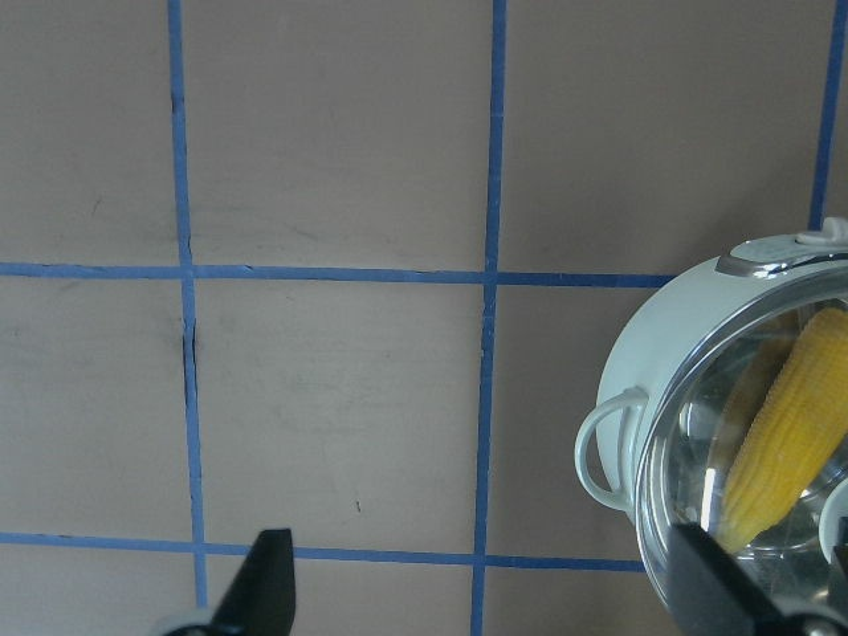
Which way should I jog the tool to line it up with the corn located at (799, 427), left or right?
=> right
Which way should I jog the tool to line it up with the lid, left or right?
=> right
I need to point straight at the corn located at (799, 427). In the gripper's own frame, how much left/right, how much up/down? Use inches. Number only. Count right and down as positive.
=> [8.8, 1.4]
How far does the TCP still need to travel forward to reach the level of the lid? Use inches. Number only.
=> 9.7
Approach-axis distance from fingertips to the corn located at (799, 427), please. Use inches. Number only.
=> 8.8
